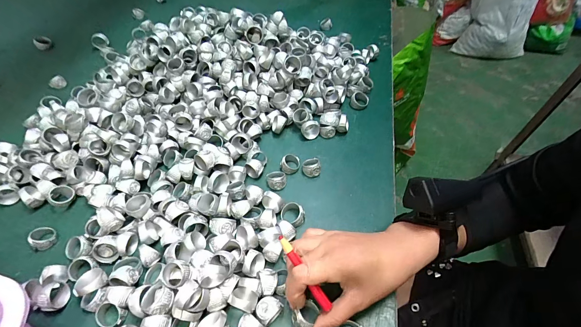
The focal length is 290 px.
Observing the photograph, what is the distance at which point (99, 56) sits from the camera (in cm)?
55.1

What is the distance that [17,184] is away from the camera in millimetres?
363

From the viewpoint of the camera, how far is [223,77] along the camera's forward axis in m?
0.42

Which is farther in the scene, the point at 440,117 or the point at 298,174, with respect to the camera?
the point at 440,117

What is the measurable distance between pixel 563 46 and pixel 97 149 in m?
2.47

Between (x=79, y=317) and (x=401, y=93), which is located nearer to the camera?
(x=79, y=317)

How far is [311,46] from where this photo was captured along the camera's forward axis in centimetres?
47.9

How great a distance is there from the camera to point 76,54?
56.7 centimetres

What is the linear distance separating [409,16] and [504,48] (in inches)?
46.69

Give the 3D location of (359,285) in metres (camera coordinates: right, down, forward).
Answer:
(0.057, 0.101, 0.241)

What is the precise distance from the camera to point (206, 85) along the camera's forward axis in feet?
1.45

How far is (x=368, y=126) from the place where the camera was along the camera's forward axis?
1.438 feet

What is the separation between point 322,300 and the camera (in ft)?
0.82

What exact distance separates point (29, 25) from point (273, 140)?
2.053 feet

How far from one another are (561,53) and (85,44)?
7.879 ft

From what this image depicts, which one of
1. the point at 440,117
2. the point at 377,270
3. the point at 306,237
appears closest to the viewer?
the point at 377,270

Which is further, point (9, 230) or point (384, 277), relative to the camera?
point (9, 230)

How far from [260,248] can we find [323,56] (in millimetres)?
318

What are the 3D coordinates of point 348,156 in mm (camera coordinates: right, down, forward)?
(80, -9, 401)

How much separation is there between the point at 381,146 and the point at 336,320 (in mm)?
245

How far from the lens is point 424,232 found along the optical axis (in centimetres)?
27.2

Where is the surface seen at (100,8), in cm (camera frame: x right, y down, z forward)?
(-43.7, -35.6, 67.0)

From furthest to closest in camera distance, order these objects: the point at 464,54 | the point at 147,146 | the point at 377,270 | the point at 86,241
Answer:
the point at 464,54, the point at 147,146, the point at 86,241, the point at 377,270
